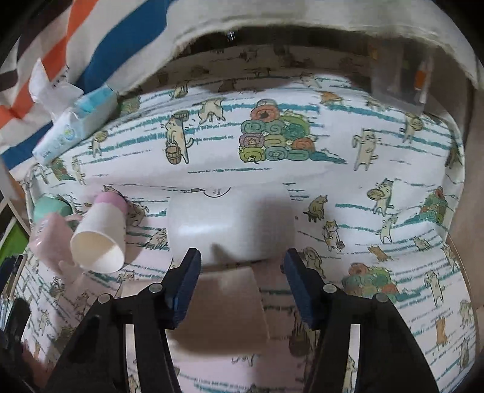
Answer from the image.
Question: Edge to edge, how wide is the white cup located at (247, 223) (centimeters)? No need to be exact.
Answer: 7 cm

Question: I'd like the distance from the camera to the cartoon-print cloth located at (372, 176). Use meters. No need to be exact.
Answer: 0.18 m

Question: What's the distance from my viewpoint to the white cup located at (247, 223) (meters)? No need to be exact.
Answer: 0.15 m

